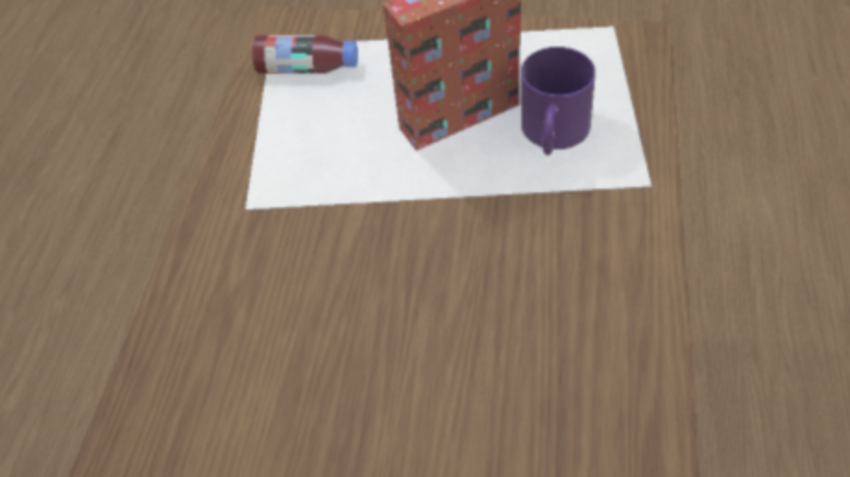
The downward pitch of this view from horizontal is 52 degrees.
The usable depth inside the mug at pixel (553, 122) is 3in.
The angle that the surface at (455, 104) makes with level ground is 90 degrees.
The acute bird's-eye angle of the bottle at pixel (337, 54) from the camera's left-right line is 4 degrees.
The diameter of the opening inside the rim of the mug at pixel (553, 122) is 3in.
